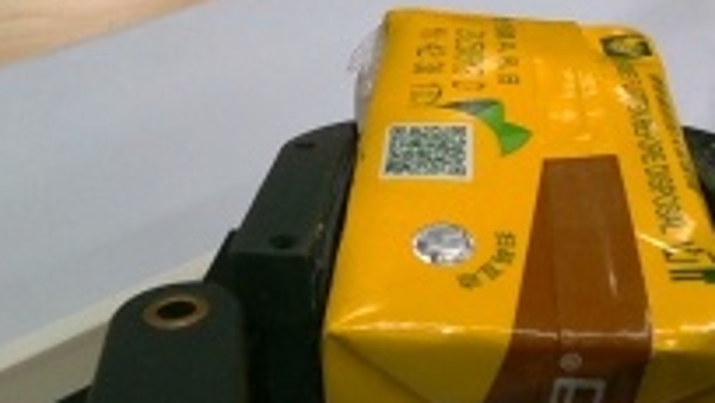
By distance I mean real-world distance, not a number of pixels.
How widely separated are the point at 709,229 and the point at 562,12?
295 millimetres

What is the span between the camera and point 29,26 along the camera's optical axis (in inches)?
12.63

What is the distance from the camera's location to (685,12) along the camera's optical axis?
36.1 cm

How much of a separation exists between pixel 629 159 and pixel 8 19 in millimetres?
302

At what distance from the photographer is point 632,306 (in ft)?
0.225

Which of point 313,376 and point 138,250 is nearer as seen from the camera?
point 313,376

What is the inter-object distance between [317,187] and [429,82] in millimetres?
19

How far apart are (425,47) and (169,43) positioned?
22.5 centimetres

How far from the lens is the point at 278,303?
0.077m

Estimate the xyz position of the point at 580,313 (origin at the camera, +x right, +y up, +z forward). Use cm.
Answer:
(2.0, -1.0, 6.8)

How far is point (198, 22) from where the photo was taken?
0.312 metres

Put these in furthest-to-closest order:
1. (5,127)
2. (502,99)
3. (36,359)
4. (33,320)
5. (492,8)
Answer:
(492,8), (5,127), (33,320), (36,359), (502,99)

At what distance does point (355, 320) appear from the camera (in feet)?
0.226

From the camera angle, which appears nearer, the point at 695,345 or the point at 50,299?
the point at 695,345

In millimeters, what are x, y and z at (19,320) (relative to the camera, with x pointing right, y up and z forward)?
(-101, -36, 240)

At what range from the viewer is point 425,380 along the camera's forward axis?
0.070 m

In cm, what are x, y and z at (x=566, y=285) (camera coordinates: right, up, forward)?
(2.0, -0.8, 7.1)

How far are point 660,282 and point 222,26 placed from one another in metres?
0.268

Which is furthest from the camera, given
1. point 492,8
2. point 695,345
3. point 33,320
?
point 492,8

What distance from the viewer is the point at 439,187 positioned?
0.263 feet

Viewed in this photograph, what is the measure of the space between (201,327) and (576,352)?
3.4cm

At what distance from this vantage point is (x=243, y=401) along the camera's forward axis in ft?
0.206

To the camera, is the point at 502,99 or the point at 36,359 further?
the point at 36,359
